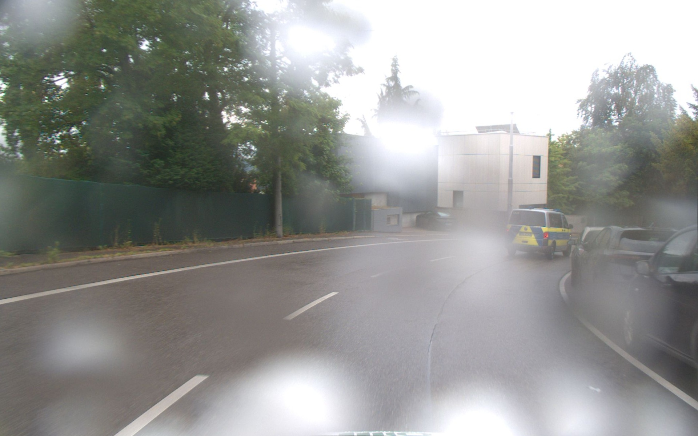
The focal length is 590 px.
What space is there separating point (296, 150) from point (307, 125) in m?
1.14

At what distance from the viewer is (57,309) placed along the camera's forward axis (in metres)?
8.23

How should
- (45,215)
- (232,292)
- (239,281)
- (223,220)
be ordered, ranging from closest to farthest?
(232,292), (239,281), (45,215), (223,220)

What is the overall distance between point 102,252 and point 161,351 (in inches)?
406

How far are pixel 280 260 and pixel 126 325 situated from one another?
932cm

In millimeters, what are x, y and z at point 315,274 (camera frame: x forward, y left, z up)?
(13799, 931, -1348)

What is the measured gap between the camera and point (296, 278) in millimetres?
12941

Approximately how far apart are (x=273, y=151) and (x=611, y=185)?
1528 inches

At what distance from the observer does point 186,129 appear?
19.8 metres

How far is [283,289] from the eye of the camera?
1135 centimetres

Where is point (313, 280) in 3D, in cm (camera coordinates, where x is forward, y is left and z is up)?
(1275, 89, -136)

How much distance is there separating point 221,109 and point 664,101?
51.0 metres

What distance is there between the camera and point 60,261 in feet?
41.9

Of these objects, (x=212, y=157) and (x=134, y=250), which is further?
(x=212, y=157)

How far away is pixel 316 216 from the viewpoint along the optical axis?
28.3 metres

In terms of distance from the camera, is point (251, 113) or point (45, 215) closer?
point (45, 215)

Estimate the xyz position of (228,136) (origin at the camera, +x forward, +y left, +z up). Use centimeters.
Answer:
(2142, 459, 272)

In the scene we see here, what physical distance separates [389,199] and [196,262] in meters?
26.0

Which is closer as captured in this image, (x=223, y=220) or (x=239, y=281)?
(x=239, y=281)

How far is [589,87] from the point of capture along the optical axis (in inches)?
2244

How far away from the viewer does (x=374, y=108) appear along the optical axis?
65.1m

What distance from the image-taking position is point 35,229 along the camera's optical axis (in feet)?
46.1

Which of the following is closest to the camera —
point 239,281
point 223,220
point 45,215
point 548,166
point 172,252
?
point 239,281
